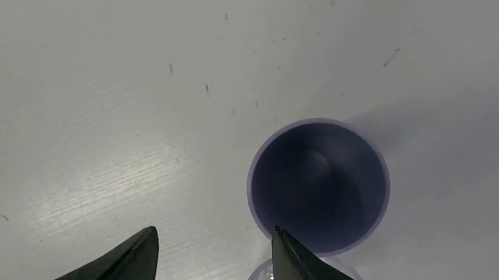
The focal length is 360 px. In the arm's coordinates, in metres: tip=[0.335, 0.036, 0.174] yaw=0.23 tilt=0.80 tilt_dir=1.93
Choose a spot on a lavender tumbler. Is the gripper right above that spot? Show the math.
Lavender tumbler: pixel (320, 183)
Spot straight below the gripper: (248, 198)
Offset right in the image ≈ 0.059 m
Offset up in the image ≈ 0.014 m
Image right, in the arm's axes = (cos(yaw), sin(yaw)) = (cos(0.23), sin(0.23)) = (0.974, 0.228)
Image up, in the arm's axes = (-sin(yaw), cos(yaw)) = (-0.228, 0.974)
Move = offset right × image right + offset up × image up = 0.059 × (0.974, 0.228) + 0.014 × (-0.228, 0.974) = (0.054, 0.027) m
Target = tip + move = (0.335, 0.036) + (0.054, 0.027) = (0.389, 0.063) m
Distance to move = √(0.054² + 0.027²) = 0.060 m
Lined up (within 0.02 m)? 0.060 ≥ 0.02, so no
